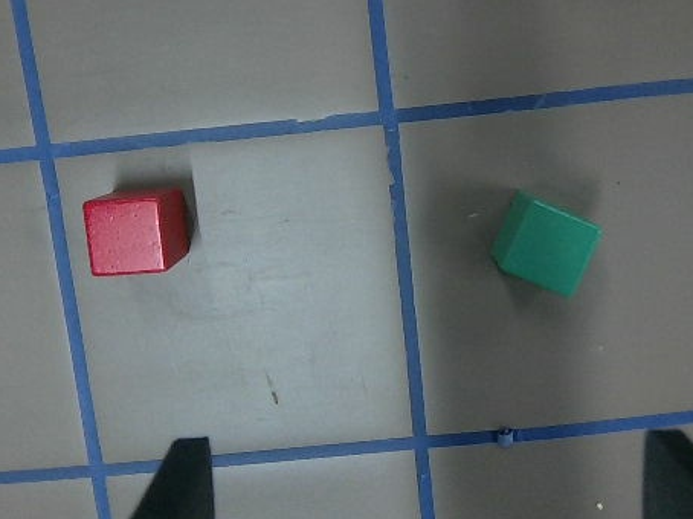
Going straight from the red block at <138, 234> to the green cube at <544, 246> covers 26 centimetres.
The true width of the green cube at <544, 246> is 6 centimetres.
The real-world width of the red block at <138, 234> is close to 7 centimetres.
